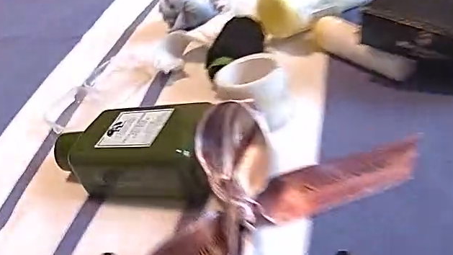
Q: Point to the black box. Answer 'missing' if you can't see it.
A: column 431, row 34
Q: How much is the width of the dark green bottle at column 136, row 150 in inches? Digits only. Answer 'missing' if you can't see it.
A: 1.7
